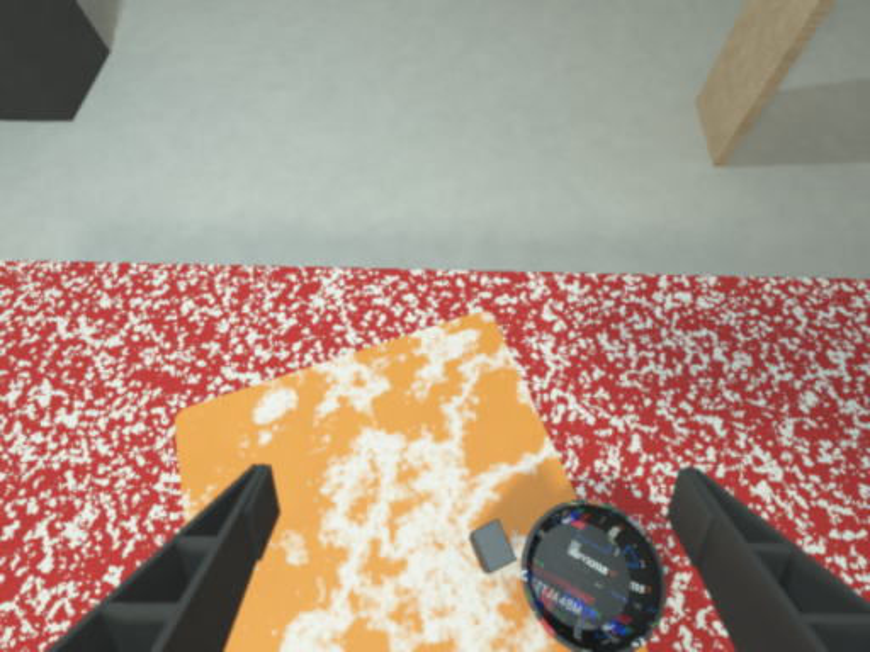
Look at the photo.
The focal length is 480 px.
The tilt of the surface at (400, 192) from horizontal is 0°.
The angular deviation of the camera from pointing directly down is 27°.
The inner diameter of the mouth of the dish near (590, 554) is 0.081 m.
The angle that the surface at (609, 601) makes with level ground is 0°.
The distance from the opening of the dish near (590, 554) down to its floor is 0.032 m.
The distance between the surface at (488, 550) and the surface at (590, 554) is 0.102 m.
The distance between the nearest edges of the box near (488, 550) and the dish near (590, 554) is 0.007 m.
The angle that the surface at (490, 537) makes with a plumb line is 90°.
